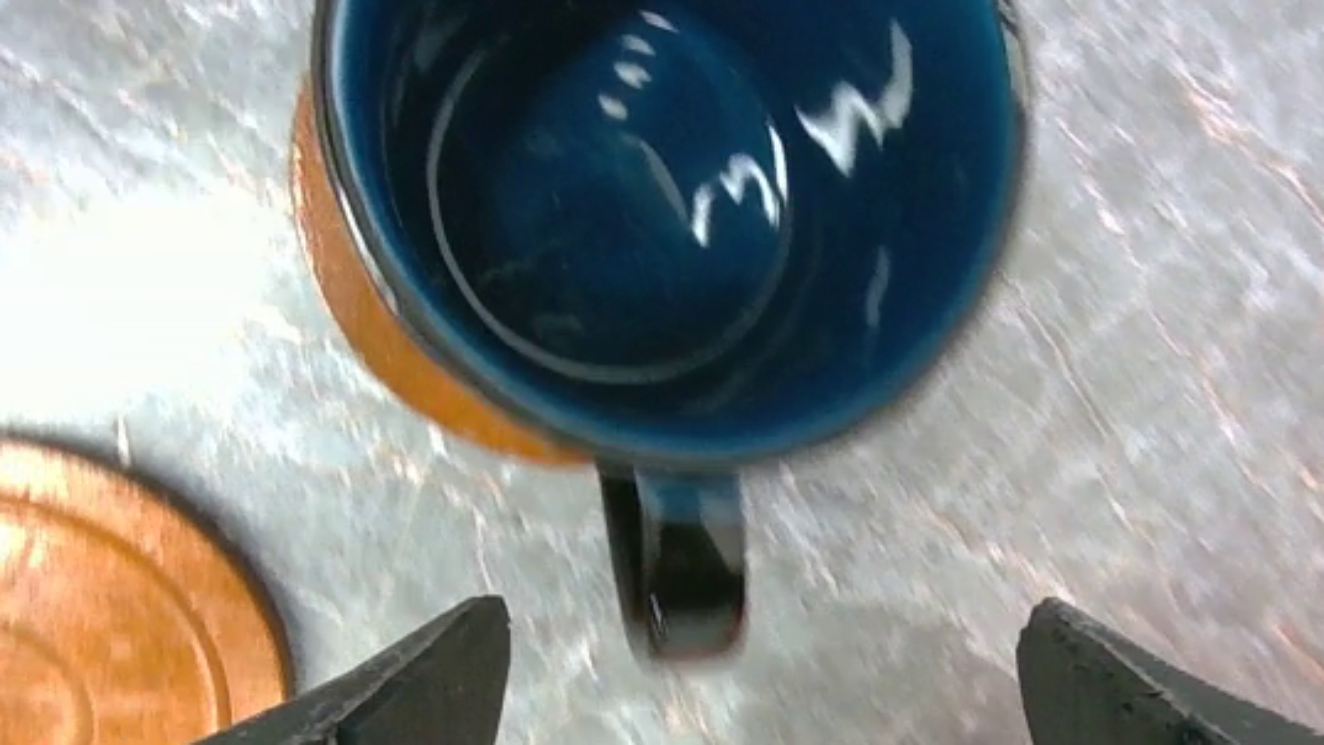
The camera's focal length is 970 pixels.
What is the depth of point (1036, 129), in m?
0.23
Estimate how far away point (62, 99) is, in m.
0.17
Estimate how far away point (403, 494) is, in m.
0.20
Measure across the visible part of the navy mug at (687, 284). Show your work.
Physical size ≈ 7.9 cm
Opposite edges: (375, 284), (984, 284)
Size in the image = 984 − 375 = 609 px
